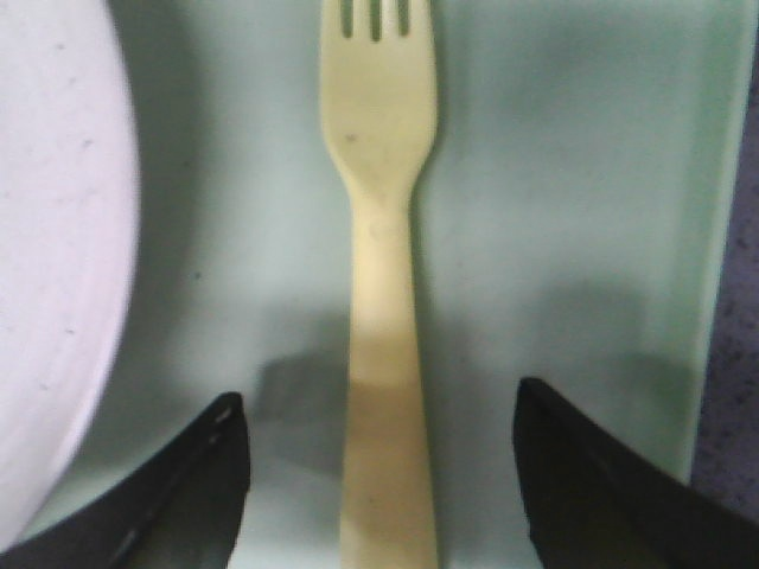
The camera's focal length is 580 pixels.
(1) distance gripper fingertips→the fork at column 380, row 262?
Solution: Roughly 1.4 in.
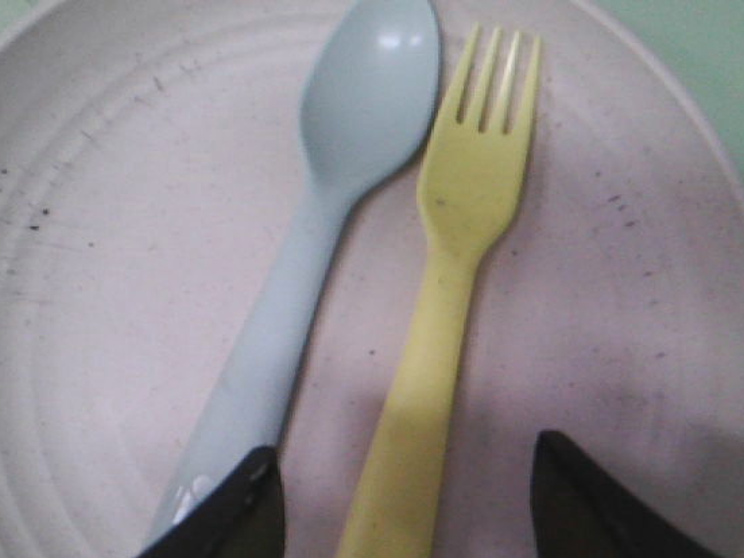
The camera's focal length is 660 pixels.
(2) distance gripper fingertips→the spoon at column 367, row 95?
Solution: Roughly 3.9 in.
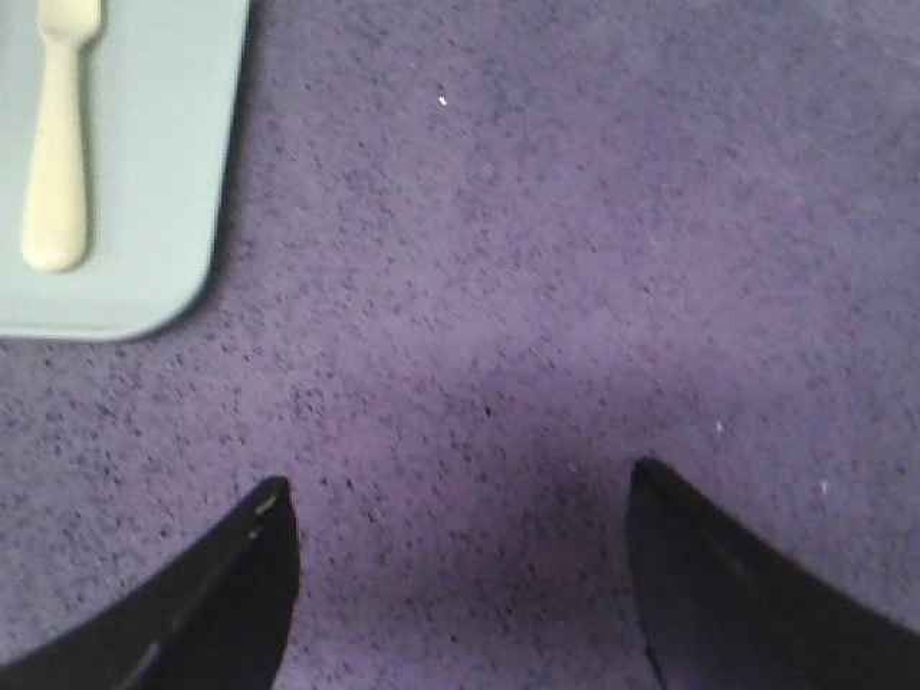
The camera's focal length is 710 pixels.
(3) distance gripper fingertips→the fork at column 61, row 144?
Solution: Roughly 10.2 in.
